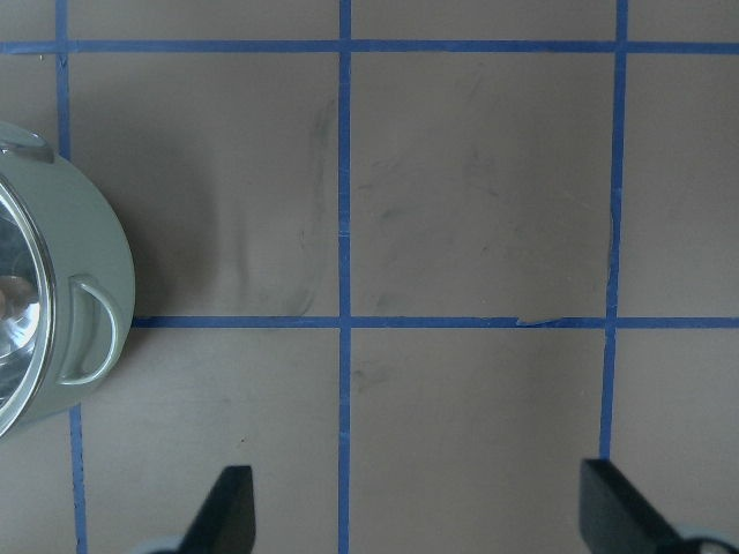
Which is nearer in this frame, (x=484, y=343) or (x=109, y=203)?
(x=109, y=203)

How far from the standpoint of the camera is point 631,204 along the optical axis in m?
0.463

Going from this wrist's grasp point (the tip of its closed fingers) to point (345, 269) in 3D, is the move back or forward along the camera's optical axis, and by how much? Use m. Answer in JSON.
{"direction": "forward", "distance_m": 0.309}

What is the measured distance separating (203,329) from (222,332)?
0.017 meters

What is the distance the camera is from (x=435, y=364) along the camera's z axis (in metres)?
0.476

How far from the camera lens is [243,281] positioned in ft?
1.539

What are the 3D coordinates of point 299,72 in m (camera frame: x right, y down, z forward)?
(-0.065, -0.171, 0.452)

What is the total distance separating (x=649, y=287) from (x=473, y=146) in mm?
199

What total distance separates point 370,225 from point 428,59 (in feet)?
0.488

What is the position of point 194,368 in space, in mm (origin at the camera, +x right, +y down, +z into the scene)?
(-163, 85, 477)

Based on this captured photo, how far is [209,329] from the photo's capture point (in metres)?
0.473

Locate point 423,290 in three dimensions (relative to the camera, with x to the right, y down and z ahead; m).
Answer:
(0.041, 0.015, 0.470)

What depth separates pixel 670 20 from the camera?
17.65 inches

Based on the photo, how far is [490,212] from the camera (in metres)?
0.464

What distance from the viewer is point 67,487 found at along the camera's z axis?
487 millimetres

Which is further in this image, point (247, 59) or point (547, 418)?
point (547, 418)

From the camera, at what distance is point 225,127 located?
457 millimetres

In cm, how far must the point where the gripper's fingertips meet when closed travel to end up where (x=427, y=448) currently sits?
34.1

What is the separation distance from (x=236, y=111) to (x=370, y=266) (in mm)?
175

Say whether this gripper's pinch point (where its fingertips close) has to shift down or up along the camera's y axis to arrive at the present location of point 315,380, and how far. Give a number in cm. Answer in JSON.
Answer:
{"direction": "down", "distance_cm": 3.6}

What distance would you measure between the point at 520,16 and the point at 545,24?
2.3 centimetres

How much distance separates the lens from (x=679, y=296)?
1.543 feet

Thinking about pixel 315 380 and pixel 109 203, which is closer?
pixel 109 203

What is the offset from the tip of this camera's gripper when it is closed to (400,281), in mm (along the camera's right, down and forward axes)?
(10, -53, 310)

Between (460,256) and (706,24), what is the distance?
11.23 inches
